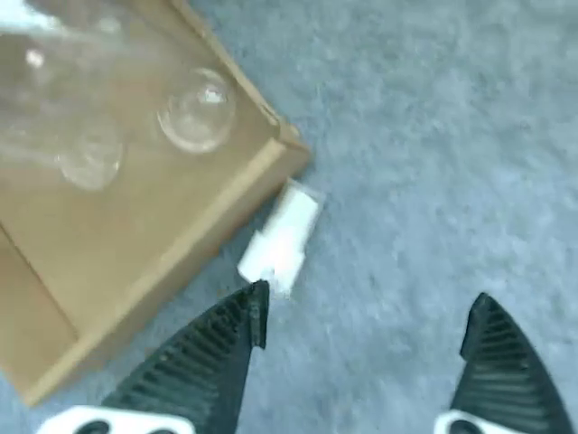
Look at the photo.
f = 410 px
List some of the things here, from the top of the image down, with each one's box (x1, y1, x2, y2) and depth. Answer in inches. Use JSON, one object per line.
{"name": "cardboard box", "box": [0, 0, 310, 404], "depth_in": 8.1}
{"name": "white plastic connector", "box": [238, 180, 322, 297], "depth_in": 6.0}

